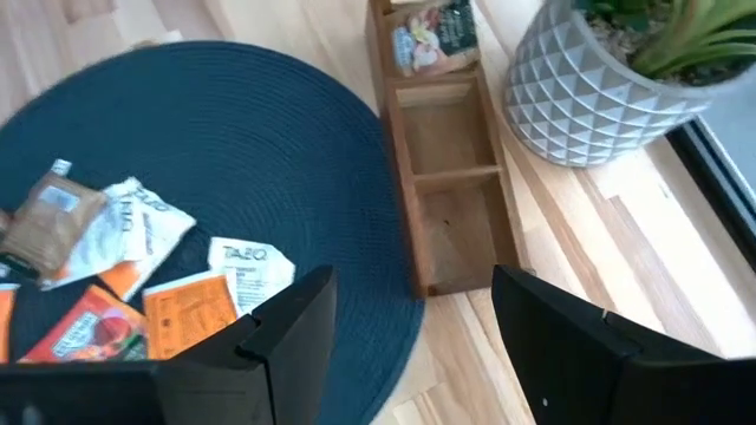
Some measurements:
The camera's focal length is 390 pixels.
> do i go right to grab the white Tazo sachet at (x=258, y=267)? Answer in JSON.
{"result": false}
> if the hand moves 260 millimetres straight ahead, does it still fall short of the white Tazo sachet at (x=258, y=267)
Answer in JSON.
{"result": false}
